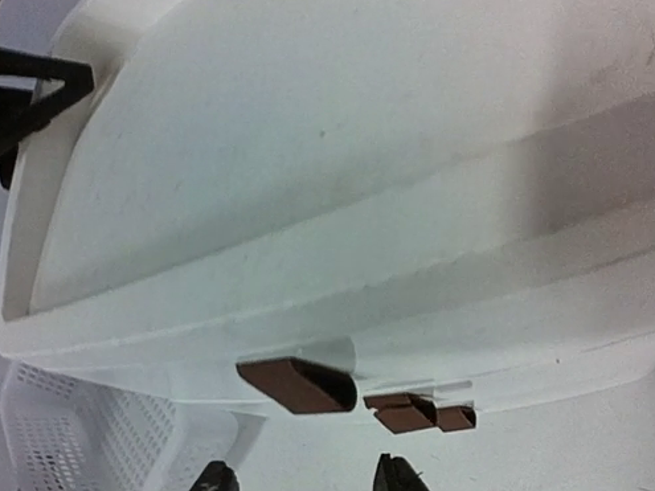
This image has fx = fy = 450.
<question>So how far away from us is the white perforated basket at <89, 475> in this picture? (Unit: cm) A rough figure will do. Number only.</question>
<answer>43</answer>
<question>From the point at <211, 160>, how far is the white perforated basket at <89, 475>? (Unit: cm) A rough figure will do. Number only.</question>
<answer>48</answer>
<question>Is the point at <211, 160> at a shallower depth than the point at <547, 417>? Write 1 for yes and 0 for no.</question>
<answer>1</answer>
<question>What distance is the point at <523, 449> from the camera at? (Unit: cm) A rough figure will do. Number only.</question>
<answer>25</answer>
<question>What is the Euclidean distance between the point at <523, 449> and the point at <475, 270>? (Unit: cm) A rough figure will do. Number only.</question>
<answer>24</answer>
